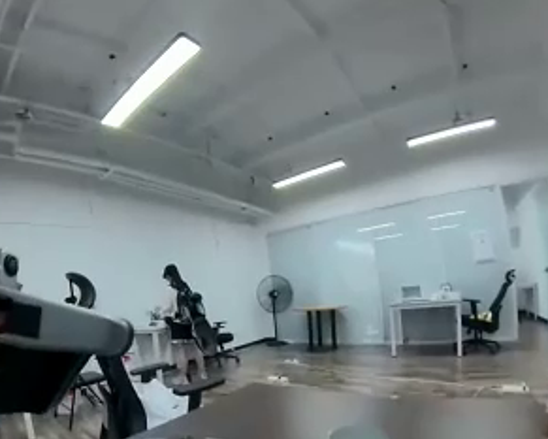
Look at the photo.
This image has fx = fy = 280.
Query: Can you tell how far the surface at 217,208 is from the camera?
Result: 18.2 feet
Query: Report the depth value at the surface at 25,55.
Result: 7.2 feet
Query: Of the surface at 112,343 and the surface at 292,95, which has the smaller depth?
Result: the surface at 112,343
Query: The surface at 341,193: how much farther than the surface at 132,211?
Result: 6.0 feet
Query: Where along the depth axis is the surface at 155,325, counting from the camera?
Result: 11.2 feet
